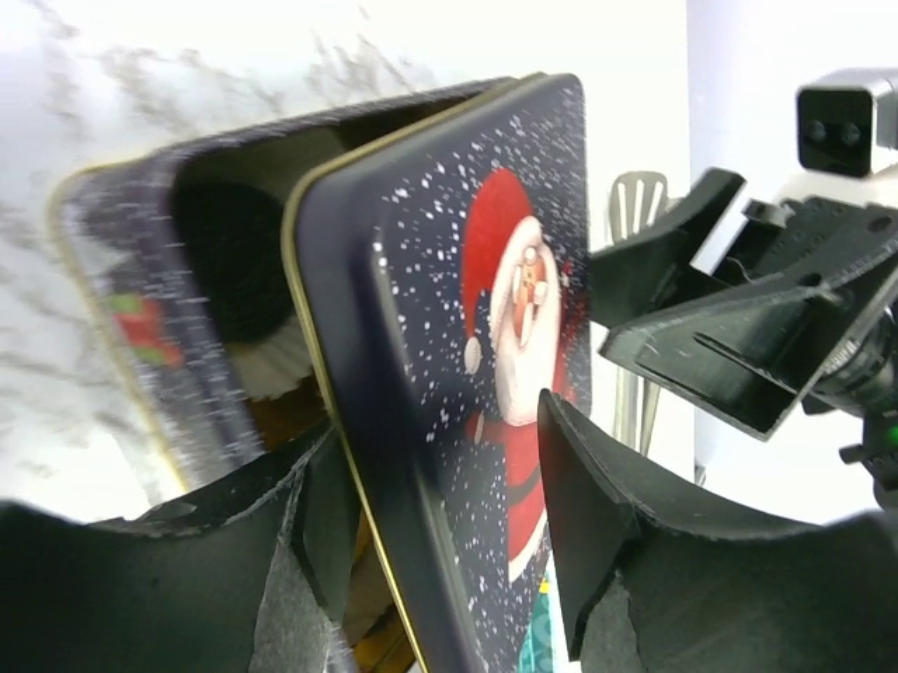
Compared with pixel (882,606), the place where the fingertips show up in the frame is higher.
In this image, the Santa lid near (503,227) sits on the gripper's right.
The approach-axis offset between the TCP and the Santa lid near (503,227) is 3.7 cm.
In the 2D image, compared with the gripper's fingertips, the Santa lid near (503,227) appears higher.
